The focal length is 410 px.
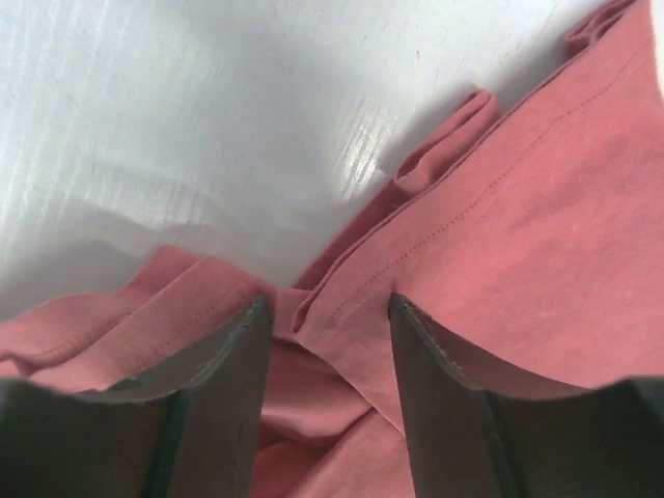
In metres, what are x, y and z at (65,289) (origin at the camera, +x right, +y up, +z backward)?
(-0.098, -0.013, -0.147)

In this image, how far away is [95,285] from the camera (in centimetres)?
14.8

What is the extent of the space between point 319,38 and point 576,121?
0.093 m

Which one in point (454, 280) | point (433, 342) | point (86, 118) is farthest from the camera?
point (454, 280)

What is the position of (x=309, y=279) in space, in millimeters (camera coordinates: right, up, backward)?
(-9, -10, -152)

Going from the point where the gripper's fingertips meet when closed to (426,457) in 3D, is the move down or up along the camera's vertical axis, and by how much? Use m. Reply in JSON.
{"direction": "down", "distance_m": 0.029}

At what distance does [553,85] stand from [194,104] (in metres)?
0.118

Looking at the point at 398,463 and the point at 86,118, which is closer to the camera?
the point at 86,118

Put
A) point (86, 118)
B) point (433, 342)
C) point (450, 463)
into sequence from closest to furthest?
1. point (450, 463)
2. point (433, 342)
3. point (86, 118)

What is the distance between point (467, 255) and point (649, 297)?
92 mm

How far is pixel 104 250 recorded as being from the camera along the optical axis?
144 mm

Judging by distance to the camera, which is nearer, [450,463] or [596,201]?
[450,463]

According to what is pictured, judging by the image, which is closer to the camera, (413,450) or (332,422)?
(413,450)

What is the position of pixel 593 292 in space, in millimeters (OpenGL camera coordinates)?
(109, -16, -167)

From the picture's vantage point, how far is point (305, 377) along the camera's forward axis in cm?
15.5

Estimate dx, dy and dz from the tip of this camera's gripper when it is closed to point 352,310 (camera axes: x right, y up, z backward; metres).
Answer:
(0.008, -0.003, 0.006)

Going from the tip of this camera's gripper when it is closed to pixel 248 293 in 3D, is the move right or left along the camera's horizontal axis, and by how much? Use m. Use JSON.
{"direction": "left", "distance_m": 0.029}

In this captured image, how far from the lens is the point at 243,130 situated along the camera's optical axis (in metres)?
0.136

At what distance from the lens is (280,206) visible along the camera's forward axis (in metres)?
0.149

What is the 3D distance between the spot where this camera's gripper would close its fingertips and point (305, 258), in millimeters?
20

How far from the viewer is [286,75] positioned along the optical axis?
0.430 feet

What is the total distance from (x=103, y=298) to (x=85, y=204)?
33mm

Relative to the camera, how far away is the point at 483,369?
0.079 m

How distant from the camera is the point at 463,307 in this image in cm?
15.7

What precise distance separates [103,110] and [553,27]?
0.153 meters

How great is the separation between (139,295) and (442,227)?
0.346ft

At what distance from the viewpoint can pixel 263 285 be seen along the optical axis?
0.148 m
